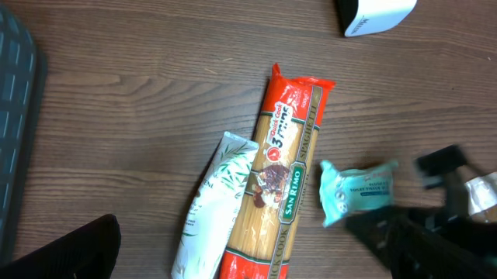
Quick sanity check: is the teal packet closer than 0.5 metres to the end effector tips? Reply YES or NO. YES.
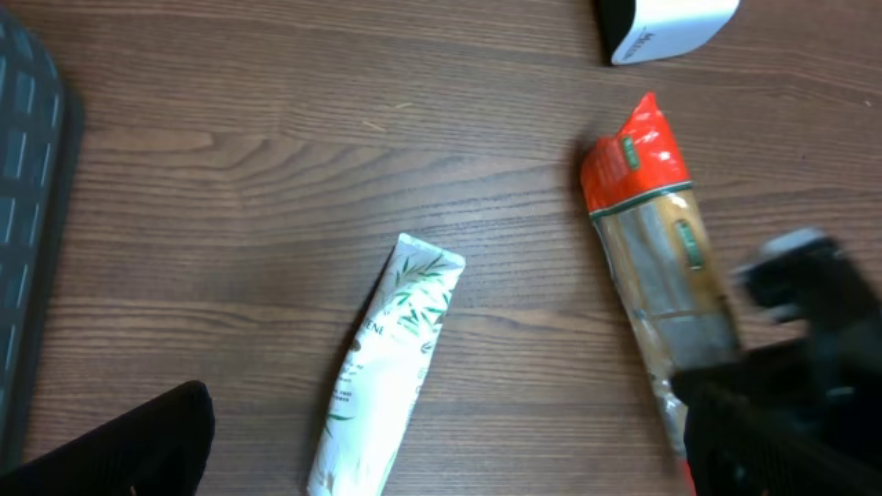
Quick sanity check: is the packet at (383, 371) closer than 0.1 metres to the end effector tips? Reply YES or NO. NO.
